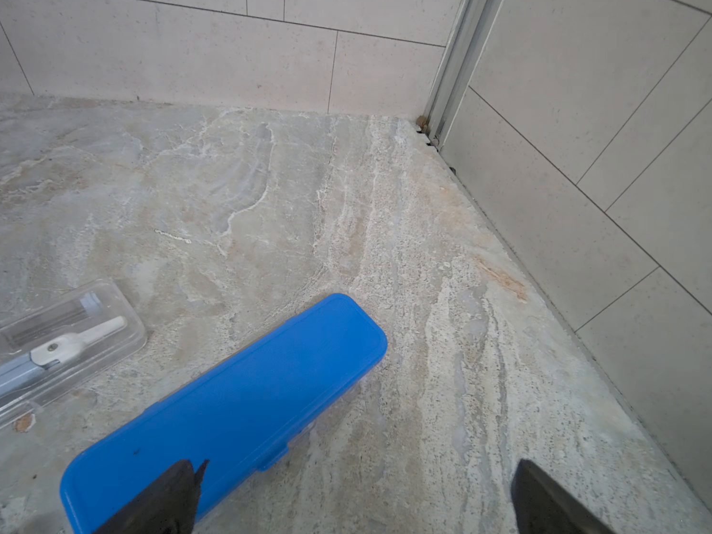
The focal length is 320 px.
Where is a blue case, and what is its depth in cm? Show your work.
Pixel: (234, 418)
Opposite edges: (193, 381), (254, 471)
Span in the image = √((254 − 193)² + (471 − 381)²) = 109 px
True span ≈ 5.0 cm
Distance from the camera = focal length × true span ÷ span in the image = 320 × 5.0 ÷ 109 = 14.7 cm
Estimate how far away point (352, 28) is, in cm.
36.9
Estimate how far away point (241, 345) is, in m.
0.19
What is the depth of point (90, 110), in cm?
30.8
